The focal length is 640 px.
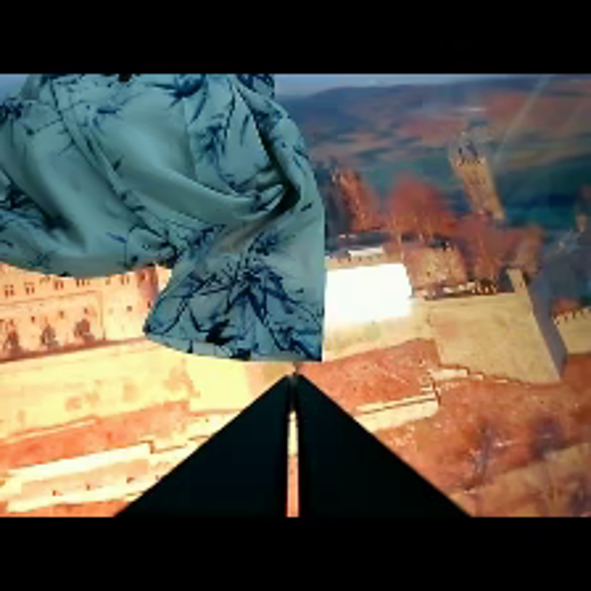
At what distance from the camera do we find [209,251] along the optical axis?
1.840 feet

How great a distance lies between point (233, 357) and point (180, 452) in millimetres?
90

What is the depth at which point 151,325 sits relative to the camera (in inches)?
20.99

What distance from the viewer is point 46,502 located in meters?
0.468

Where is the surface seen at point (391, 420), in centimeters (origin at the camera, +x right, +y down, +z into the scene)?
(9.9, 9.9, 54.3)

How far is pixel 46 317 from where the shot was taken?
0.520 metres

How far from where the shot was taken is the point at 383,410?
1.788 feet

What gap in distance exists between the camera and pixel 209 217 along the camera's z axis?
0.562 meters

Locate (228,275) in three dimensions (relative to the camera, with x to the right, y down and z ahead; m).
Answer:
(-0.041, -0.026, 0.556)

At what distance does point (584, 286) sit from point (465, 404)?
191mm

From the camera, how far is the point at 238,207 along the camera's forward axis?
0.559 metres

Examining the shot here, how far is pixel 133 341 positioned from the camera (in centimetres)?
52.7

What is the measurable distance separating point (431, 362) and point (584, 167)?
30.8cm

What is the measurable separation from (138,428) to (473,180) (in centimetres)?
41.8

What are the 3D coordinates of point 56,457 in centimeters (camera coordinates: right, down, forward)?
(-16.6, 11.6, 48.1)

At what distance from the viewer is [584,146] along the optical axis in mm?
704

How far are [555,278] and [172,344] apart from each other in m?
0.382

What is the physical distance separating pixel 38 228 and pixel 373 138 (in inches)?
13.43
